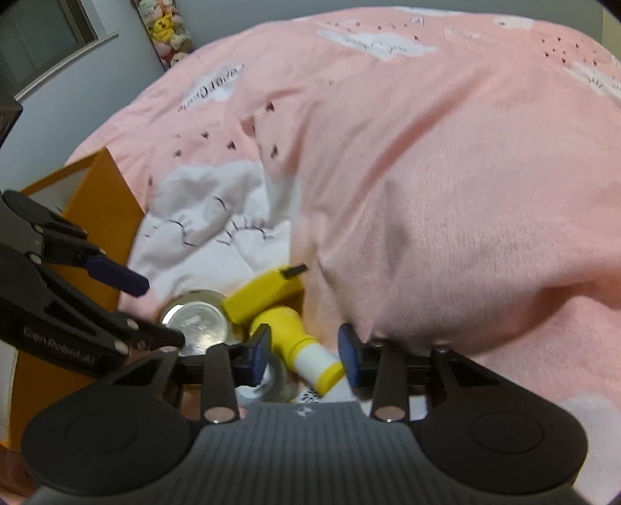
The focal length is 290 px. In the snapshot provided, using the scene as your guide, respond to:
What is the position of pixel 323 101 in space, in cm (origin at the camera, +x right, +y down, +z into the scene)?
(1.6, -13.9, 22.8)

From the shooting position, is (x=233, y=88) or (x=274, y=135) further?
(x=233, y=88)

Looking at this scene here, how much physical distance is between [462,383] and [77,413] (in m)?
0.100

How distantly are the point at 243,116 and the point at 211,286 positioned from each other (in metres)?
0.207

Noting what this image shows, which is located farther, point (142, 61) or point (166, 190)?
point (142, 61)

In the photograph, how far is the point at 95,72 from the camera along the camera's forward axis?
1108 millimetres

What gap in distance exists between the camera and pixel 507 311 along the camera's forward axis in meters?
0.081

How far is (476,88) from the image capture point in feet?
0.456

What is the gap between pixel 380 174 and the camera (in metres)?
0.158

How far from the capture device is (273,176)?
256 mm

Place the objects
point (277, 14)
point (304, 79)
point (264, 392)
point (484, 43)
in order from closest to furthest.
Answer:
point (264, 392) < point (304, 79) < point (484, 43) < point (277, 14)

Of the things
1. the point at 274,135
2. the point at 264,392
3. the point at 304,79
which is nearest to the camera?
the point at 264,392

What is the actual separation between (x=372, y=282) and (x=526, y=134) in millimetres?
115

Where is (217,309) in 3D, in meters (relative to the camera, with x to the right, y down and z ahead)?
(-0.065, 0.036, 0.207)

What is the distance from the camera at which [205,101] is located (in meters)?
0.459

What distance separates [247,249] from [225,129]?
17.3 centimetres

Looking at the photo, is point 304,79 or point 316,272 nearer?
point 316,272

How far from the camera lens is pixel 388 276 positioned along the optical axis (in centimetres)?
12.5

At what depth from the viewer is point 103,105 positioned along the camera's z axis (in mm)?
1243

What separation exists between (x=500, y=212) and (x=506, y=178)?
21 millimetres

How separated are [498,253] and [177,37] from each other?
2.253 metres

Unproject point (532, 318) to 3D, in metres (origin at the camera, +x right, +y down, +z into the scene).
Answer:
(0.079, 0.020, 0.077)

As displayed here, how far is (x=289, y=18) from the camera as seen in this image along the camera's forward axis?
137.7 cm
